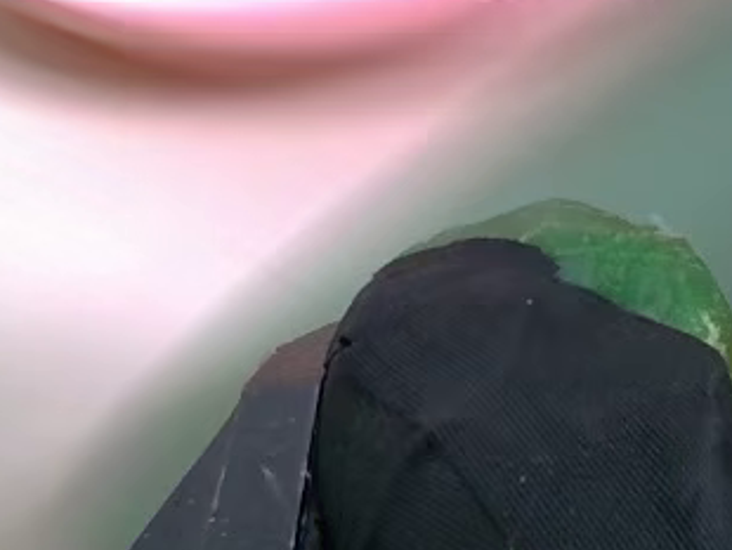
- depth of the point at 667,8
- approx. 18.4cm
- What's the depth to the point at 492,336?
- approx. 6.9cm
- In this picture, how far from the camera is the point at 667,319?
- approx. 7.0cm
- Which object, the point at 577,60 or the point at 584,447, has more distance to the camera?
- the point at 577,60
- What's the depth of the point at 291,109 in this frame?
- approx. 17.5cm
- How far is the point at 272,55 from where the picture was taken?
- approx. 18.1cm
